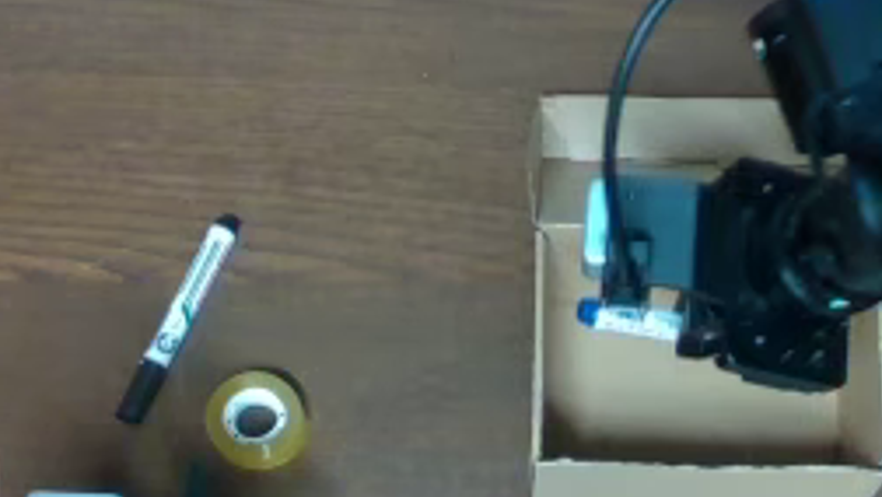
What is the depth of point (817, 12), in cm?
62.8
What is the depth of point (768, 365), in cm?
71.7
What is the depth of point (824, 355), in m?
0.733
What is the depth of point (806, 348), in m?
0.729
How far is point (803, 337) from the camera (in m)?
0.730
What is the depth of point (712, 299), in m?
0.738
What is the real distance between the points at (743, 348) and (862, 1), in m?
0.163
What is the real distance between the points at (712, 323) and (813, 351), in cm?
4.8
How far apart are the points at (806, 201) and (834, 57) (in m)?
0.079
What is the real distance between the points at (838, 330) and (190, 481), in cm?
31.2
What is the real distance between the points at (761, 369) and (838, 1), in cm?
16.9
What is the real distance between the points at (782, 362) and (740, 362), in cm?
2.3
